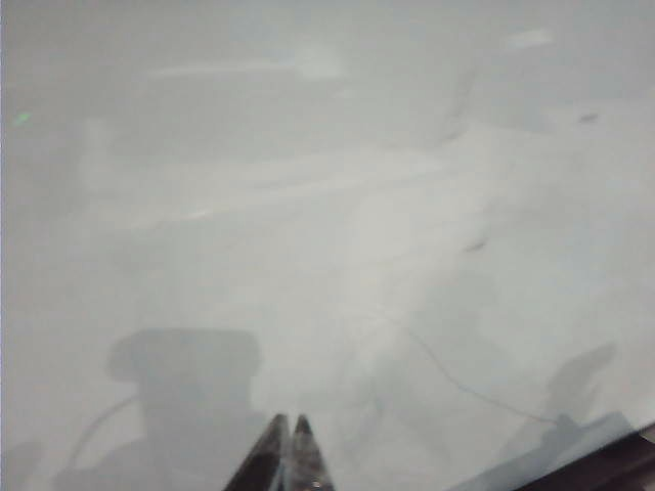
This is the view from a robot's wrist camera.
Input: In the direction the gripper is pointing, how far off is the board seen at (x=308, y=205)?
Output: 17.5 cm
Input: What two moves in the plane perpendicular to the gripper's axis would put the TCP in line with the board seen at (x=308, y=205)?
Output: 0.8 cm to the left, 2.7 cm down
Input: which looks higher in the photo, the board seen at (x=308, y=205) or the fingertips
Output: the board seen at (x=308, y=205)
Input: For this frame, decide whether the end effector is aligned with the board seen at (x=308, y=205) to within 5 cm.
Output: yes
